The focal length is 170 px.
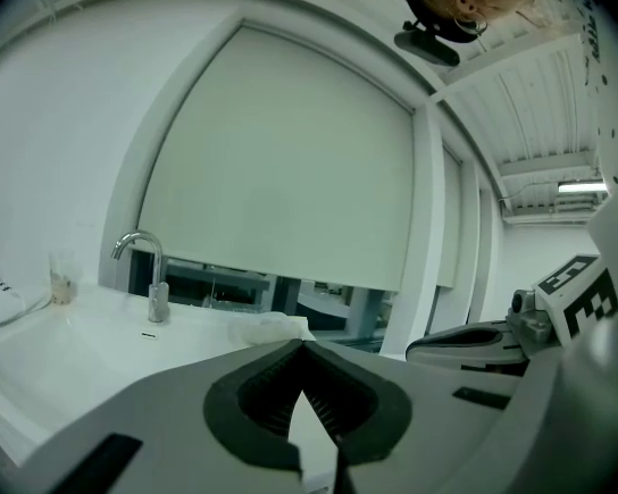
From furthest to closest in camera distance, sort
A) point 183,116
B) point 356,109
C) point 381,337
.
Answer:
point 381,337
point 356,109
point 183,116

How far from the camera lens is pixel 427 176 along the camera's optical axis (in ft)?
3.665

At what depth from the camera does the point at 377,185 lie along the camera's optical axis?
103.6cm

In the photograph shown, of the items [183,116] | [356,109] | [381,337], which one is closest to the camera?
[183,116]

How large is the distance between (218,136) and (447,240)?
2013 millimetres

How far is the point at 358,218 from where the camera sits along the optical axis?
3.185 ft

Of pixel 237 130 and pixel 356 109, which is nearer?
pixel 237 130

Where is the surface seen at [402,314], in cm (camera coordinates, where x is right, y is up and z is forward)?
(66.5, -46.4, 107.9)

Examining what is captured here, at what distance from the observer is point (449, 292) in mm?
1632

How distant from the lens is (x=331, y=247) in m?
0.896

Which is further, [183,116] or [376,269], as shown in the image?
[376,269]

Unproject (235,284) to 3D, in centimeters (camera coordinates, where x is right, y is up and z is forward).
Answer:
(-56.3, -28.7, 122.9)

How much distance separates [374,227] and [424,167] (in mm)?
717

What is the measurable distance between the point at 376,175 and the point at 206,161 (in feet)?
3.171

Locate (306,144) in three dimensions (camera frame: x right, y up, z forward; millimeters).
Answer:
(-10, 537, 832)

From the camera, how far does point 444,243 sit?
1.453 meters

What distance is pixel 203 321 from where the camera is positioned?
0.457 m

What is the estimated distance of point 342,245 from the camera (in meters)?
0.925

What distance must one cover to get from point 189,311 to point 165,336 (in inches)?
4.73

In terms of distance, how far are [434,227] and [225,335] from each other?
135.7 centimetres

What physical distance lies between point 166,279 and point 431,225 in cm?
193.7

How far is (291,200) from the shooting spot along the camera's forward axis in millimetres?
804
